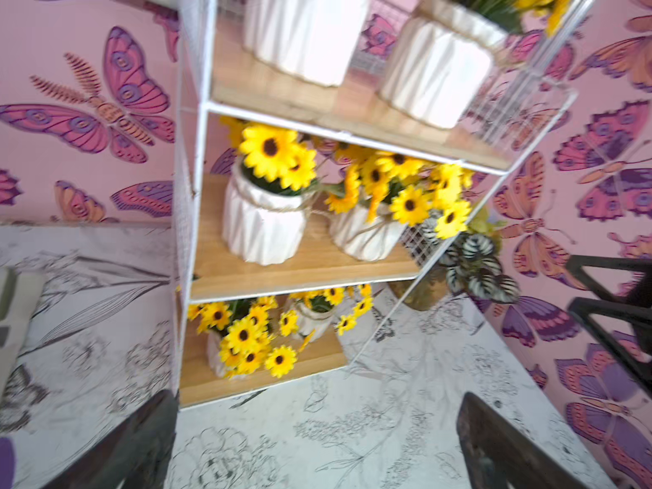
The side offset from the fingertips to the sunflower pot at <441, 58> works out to 10.2 cm to the right.
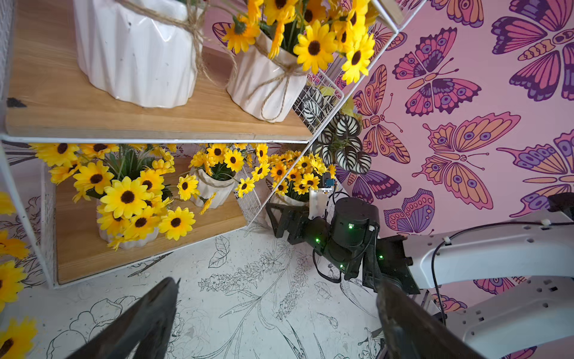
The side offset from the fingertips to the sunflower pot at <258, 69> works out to 2.1 cm to the left.
